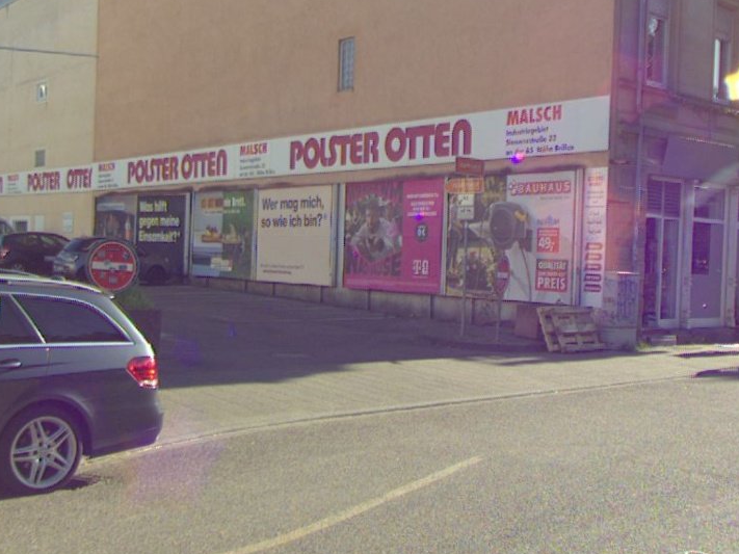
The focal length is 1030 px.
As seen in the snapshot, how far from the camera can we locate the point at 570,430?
33.8 feet

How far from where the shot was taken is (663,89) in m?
20.7

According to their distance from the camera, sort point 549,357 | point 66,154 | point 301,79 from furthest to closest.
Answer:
point 66,154
point 301,79
point 549,357

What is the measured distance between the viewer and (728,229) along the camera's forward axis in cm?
2333

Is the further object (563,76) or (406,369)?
(563,76)

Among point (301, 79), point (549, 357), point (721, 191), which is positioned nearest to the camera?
point (549, 357)

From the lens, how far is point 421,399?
12.3 m

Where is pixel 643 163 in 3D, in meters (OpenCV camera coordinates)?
(5.21, -2.08, 20.04)

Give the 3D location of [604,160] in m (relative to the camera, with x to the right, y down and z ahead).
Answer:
(4.42, -2.12, 19.85)

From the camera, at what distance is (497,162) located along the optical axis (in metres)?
22.1

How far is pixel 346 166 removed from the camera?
26.2m

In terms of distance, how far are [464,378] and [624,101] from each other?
325 inches

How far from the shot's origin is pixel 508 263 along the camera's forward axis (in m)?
18.5

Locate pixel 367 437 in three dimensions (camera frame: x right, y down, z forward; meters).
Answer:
(-0.03, 1.43, 9.62)

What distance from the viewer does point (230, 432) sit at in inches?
387

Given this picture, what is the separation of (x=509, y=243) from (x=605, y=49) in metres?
4.18

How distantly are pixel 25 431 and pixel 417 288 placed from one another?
56.8 ft

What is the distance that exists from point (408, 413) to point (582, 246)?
9720mm

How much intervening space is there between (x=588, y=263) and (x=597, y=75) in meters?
3.46

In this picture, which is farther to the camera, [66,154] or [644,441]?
[66,154]

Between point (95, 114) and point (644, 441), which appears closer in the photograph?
point (644, 441)

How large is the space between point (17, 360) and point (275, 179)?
21.9m

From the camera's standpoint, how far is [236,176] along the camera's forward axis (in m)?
30.5
